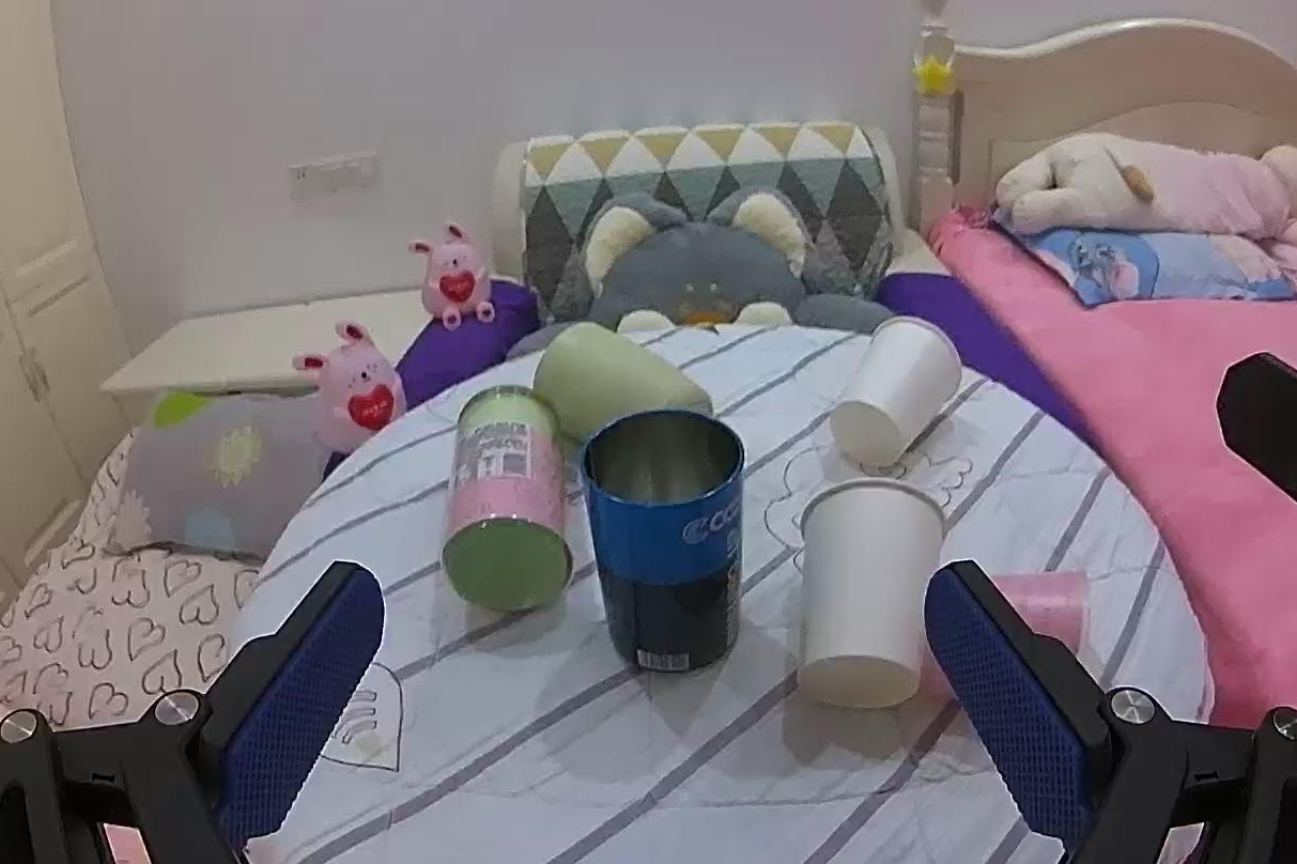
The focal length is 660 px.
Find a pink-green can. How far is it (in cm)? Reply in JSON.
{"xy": [506, 554], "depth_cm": 30.7}
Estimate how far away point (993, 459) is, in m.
0.39
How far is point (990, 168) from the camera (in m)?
1.20
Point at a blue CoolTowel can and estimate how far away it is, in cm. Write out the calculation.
Position in the image: (661, 473)
Endpoints: (592, 541), (741, 541)
Size in the image = 741 - 592 = 149 px
Actual size ≈ 6.0 cm
Distance = focal length × actual size / size in the image = 660 × 6.0 / 149 = 26.6 cm
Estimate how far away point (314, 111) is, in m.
1.24
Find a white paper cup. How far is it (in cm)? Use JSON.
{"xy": [875, 535], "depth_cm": 26.9}
